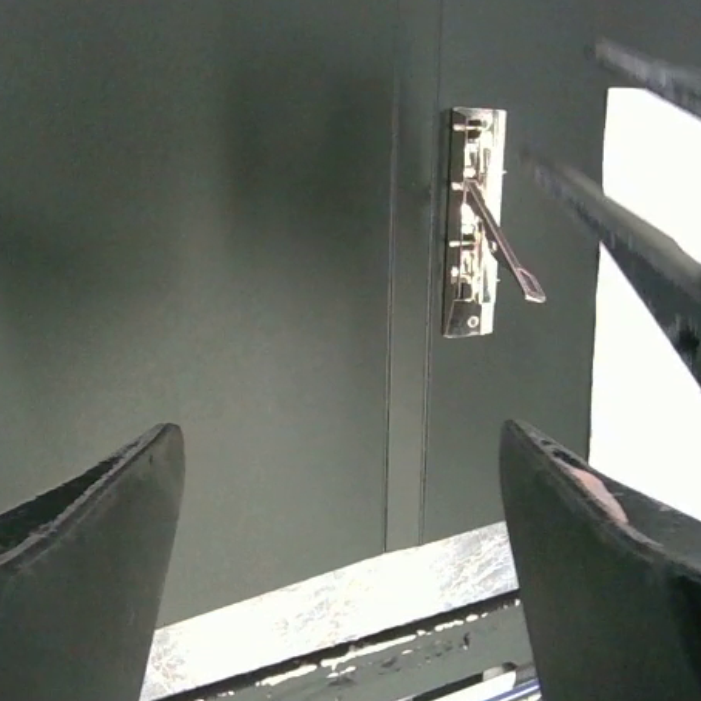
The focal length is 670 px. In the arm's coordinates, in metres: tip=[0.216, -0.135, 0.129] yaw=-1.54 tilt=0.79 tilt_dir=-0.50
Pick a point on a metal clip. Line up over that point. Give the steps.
Metal clip: at (470, 243)
Spot straight below the gripper: (199, 340)
Error right in the image: about 0.123 m
Error up in the image: about 0.032 m
Image right, in the arm's axes = (cos(yaw), sin(yaw)) = (cos(-1.54), sin(-1.54)) = (0.031, -1.000)
Image up, in the arm's axes = (-sin(yaw), cos(yaw)) = (1.000, 0.031)
Move = error right * image right + error up * image up = 0.123 * (0.031, -1.000) + 0.032 * (1.000, 0.031) = (0.036, -0.122) m
New position = tip + move = (0.216, -0.135) + (0.036, -0.122) = (0.252, -0.257) m
Length of the move = sqrt(0.036^2 + (-0.122)^2) = 0.127 m
Lined up to begin with (within 0.02 m)? 0.127 >= 0.02, so no
